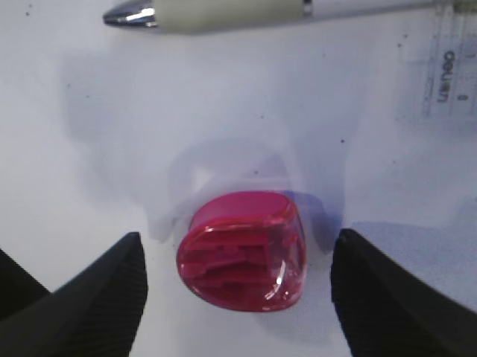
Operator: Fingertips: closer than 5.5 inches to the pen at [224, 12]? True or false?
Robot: true
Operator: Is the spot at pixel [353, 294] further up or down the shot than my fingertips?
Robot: down
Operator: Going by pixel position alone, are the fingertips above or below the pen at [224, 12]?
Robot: below
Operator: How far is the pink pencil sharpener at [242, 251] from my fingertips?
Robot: 0.3 inches
